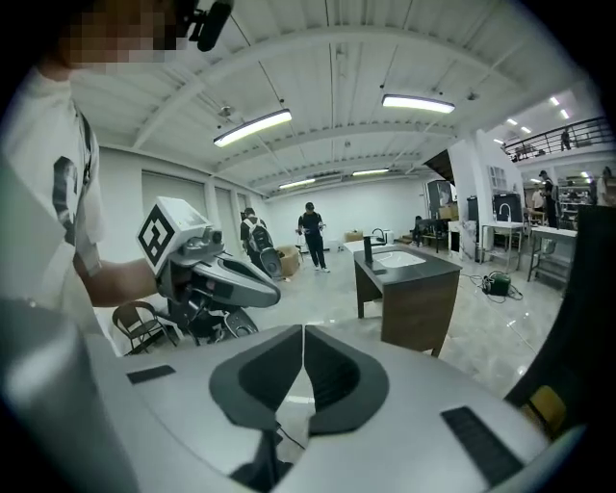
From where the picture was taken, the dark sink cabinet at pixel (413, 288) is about 25.1 inches away.
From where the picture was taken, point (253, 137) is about 83.7 inches away.
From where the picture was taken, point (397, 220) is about 174.3 inches away.
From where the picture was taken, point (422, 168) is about 151.0 inches away.
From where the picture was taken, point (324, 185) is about 174.8 inches away.
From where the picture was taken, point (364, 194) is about 175.7 inches away.
